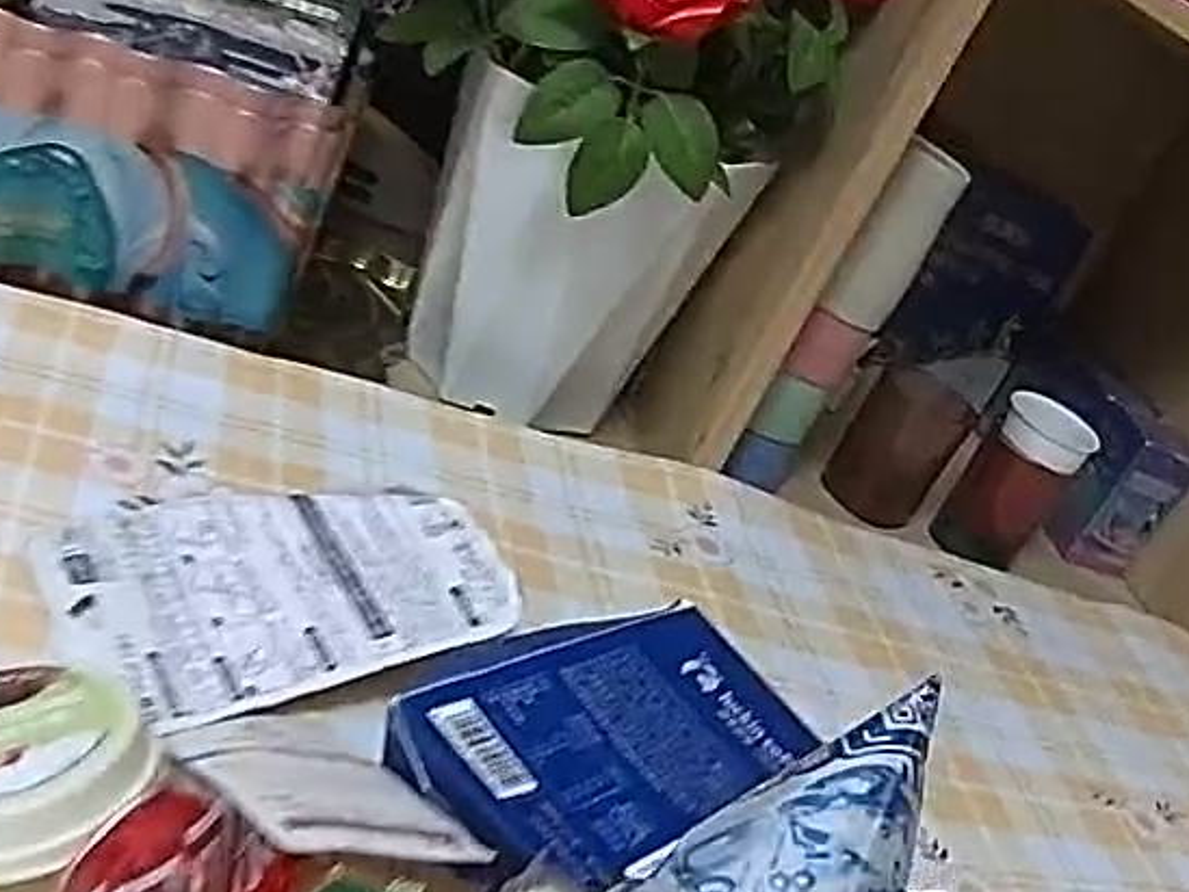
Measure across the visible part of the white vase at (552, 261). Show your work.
Actual size ≈ 13.6 cm
Opposite edges: (436, 219), (676, 307)
Size in the image = √((676 - 436)² + (307 - 219)²) = 256 px
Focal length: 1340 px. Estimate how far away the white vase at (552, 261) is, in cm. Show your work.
Depth = focal length · actual size / size in the image = 1340 · 13.6 / 256 = 71.2 cm
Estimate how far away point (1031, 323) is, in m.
1.070
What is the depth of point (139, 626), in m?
0.420
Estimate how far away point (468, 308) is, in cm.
68.5
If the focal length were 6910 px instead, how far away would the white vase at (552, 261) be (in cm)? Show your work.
Depth = focal length · actual size / size in the image = 6910 · 13.6 / 256 = 367.1 cm
